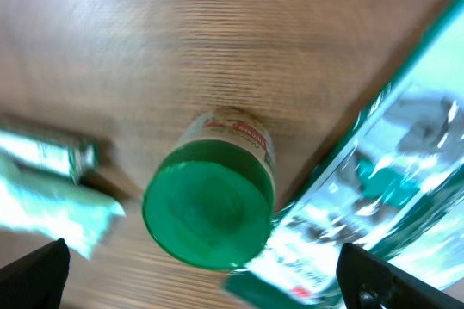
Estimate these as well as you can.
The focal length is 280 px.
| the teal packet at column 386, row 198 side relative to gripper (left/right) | Right |
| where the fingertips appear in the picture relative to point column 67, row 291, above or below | Above |
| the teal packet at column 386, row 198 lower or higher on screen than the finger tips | Higher |
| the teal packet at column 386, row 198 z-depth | 18.1 centimetres |
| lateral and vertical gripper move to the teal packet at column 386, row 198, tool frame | 12.0 centimetres right and 3.1 centimetres down |
